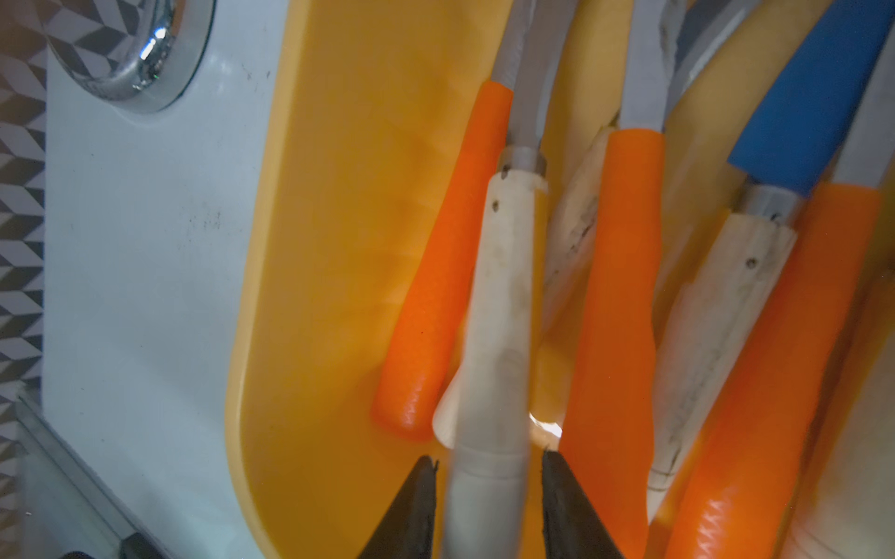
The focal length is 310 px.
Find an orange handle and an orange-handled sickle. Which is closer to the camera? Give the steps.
Orange handle: at (417, 357), depth ≈ 14.0 cm
Orange-handled sickle: at (638, 154), depth ≈ 8.9 cm
Depths: 8.9 < 14.0
Closer to the camera: orange-handled sickle
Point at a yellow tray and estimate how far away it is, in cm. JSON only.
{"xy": [368, 76], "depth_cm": 9.5}
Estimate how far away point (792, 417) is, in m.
0.095
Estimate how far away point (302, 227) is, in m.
0.098
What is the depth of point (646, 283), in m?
0.088
